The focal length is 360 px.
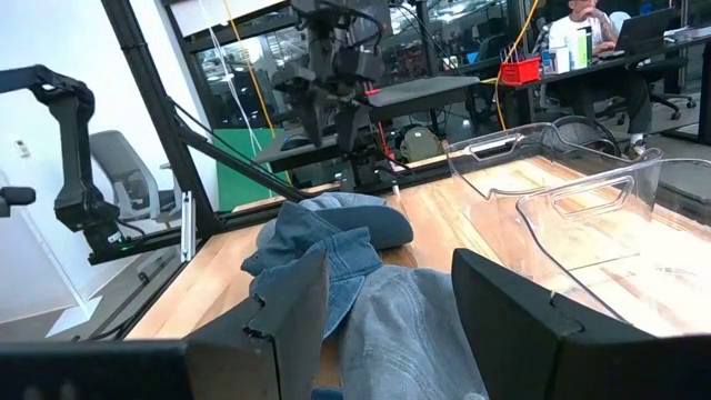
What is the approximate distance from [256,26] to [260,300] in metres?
4.234

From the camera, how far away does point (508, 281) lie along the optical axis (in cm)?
8.0

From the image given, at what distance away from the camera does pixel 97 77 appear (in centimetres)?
290.1

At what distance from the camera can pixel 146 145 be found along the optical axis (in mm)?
3211

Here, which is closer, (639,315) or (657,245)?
(639,315)

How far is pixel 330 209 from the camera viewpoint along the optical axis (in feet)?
1.518

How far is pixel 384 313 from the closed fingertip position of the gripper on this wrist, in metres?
0.193

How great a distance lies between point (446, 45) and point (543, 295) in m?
3.863

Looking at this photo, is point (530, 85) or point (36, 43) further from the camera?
point (36, 43)

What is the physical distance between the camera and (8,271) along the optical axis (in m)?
2.757

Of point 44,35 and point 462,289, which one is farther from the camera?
point 44,35

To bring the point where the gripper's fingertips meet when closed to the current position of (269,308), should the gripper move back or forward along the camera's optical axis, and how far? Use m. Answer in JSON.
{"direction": "back", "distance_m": 0.041}

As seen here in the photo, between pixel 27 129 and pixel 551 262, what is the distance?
145.11 inches

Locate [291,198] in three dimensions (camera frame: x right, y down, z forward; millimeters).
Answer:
(-152, -6, 773)

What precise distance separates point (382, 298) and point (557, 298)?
239 millimetres

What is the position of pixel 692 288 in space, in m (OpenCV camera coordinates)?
(0.292, 0.077, 0.315)

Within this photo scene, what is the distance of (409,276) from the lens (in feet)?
1.084

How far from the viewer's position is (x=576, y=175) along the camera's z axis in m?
0.605

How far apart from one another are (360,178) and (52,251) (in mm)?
3165

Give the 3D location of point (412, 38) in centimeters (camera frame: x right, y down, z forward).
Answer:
(46.4, -150.0, 330.4)

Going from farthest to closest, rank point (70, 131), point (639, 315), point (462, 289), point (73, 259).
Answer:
point (73, 259)
point (70, 131)
point (639, 315)
point (462, 289)

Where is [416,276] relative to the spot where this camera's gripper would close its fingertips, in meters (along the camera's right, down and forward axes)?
(0.039, 0.050, 0.221)

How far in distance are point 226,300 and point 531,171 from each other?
22.47 inches

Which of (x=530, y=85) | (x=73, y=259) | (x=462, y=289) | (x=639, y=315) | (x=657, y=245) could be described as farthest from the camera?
(x=73, y=259)

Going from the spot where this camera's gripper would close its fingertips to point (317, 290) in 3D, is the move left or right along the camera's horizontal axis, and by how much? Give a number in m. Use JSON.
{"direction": "left", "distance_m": 0.021}

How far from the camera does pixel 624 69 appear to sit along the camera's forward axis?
101.81 inches

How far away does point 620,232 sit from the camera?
41.9 cm
